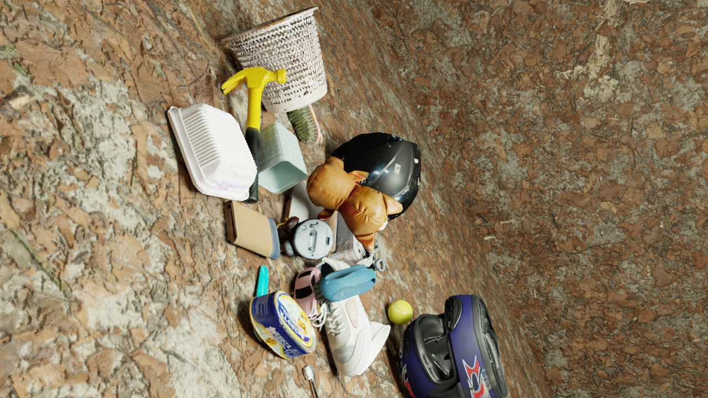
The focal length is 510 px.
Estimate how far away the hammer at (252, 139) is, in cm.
100.0
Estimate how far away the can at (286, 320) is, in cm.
84.4
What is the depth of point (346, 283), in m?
0.934
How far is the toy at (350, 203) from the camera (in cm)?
106.3
